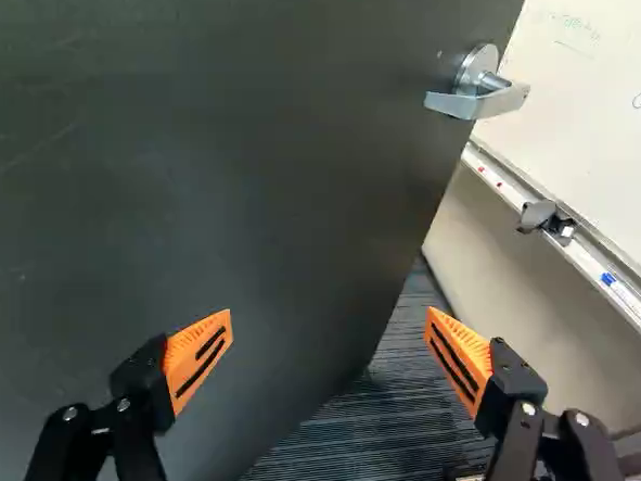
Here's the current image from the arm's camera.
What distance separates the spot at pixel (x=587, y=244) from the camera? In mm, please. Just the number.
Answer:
636
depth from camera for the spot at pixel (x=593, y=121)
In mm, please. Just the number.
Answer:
627
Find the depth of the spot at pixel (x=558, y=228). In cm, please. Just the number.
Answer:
68.7
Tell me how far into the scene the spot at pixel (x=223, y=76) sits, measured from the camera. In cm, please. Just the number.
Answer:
18.5
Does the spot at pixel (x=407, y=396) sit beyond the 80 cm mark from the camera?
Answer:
yep
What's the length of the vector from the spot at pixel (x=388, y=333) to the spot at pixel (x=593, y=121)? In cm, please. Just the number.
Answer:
96.3
